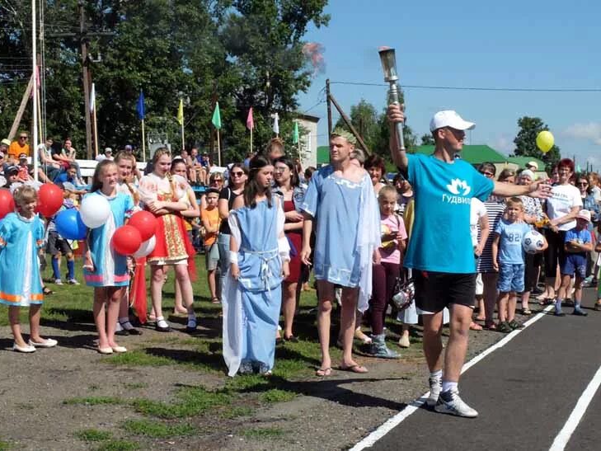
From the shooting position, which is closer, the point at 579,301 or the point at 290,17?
the point at 579,301

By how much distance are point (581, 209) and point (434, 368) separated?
8.08m

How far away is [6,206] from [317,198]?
3.35 m

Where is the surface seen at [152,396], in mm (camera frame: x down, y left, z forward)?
(1386, 1199, 6969)

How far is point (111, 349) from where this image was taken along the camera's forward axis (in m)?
8.75

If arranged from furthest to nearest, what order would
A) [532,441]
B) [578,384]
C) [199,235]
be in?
[199,235]
[578,384]
[532,441]

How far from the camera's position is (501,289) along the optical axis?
1137 cm

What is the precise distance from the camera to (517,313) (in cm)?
1280

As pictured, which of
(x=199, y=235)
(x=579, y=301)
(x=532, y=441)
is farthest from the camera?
(x=199, y=235)

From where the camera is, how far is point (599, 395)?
7.18 meters

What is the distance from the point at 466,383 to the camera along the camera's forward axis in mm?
7497

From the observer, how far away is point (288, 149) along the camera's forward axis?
61.8 m

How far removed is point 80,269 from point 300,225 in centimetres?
944

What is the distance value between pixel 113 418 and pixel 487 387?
315 cm

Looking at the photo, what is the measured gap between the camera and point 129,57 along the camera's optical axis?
52.0 m

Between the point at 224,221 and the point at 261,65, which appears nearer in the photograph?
the point at 224,221

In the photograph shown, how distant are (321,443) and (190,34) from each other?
53194 mm

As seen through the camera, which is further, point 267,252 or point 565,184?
point 565,184

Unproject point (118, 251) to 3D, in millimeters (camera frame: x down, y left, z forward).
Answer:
(267, 1842, 8720)

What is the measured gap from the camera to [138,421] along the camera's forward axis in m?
6.14

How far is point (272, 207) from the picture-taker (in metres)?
8.01

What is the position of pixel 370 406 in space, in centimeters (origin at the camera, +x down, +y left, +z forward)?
(140, -54, 668)

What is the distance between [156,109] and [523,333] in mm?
45321
